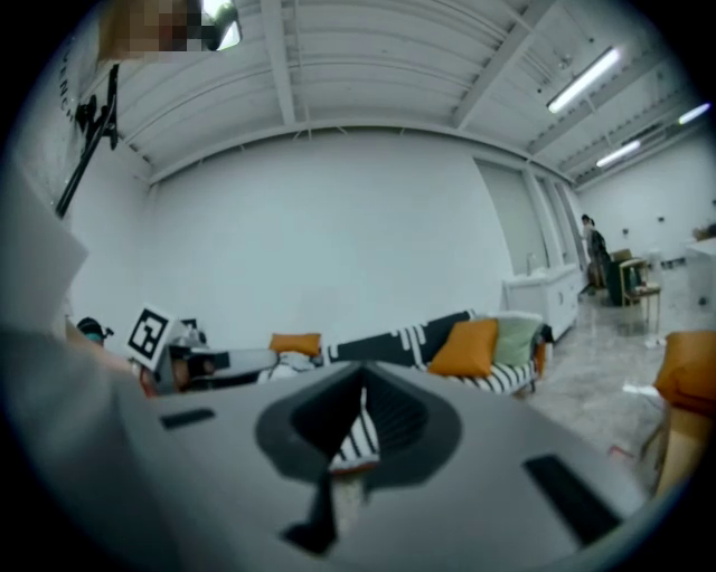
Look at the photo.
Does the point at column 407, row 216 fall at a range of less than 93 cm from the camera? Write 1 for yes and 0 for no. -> 0
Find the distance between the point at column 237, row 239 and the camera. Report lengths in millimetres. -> Approximately 1219 mm
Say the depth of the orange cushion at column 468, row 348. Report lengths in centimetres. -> Approximately 85.2 cm
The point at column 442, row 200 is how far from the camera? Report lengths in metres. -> Approximately 1.499 m
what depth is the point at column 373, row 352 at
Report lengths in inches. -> Approximately 45.7 in
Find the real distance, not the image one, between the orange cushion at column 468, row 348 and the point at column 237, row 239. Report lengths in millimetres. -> Approximately 1873 mm
